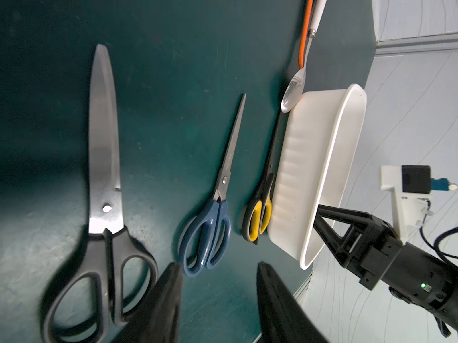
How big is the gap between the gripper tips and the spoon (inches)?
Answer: 8.5
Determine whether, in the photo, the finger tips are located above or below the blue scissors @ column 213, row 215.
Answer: below
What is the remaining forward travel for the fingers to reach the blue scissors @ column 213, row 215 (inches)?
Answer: 3.1
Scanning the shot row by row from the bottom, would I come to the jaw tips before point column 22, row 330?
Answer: no
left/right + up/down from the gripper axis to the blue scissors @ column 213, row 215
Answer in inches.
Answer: left by 0.3 / down by 1.2
